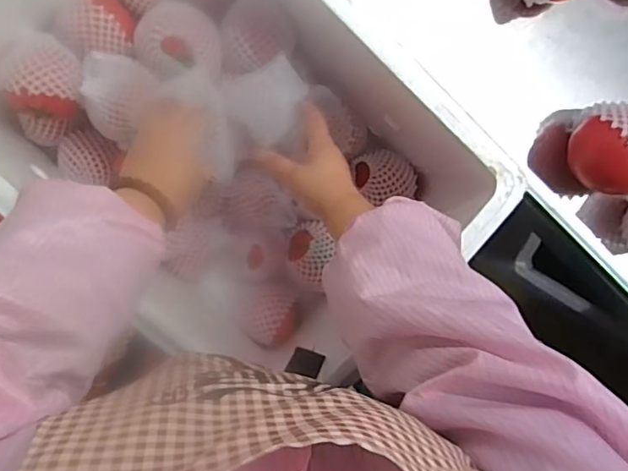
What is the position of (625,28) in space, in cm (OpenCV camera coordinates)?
(33.9, -22.8, 58.8)

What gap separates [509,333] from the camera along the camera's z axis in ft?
1.155

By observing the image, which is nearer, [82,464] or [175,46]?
[82,464]

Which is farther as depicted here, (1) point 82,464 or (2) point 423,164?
(2) point 423,164

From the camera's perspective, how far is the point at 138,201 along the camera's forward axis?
0.465 metres

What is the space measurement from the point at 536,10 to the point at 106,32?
47.7cm

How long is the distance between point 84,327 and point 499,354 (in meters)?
0.284

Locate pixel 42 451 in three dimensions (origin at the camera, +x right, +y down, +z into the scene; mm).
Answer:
(-127, 101, 243)

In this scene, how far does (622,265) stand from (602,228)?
47.8cm

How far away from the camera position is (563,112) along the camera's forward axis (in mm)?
610

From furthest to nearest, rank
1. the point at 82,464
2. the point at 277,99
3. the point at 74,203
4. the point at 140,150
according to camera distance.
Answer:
the point at 277,99, the point at 140,150, the point at 74,203, the point at 82,464

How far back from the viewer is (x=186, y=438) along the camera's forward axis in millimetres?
264

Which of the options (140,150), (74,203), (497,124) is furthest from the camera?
(497,124)

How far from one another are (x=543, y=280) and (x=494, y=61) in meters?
0.524

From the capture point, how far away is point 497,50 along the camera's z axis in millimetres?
628

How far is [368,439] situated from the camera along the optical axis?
25.6cm

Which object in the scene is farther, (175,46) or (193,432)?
(175,46)

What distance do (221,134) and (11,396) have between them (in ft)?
1.100

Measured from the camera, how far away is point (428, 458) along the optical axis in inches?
11.34

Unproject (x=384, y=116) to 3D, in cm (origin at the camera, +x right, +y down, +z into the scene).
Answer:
(8.2, -14.5, 63.5)

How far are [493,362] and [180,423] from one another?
0.197 metres

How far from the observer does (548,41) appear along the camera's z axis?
0.605m

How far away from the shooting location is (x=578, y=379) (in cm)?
32.4
